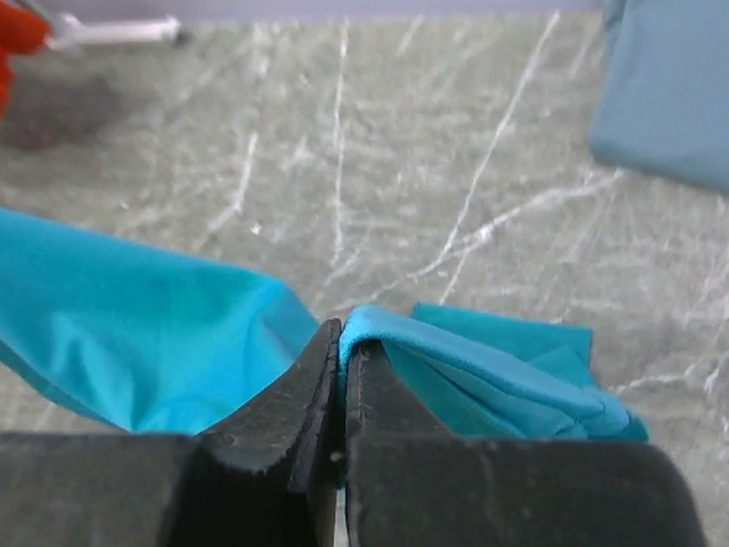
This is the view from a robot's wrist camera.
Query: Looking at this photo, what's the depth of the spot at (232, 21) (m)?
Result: 0.734 meters
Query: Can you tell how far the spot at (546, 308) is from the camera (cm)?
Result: 48.8 centimeters
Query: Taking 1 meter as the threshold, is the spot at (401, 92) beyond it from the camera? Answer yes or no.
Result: no
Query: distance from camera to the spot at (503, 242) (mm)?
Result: 520 millimeters
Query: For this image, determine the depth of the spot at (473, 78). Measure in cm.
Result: 60.1 centimeters
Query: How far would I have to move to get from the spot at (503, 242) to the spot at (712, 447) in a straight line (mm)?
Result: 227 millimeters
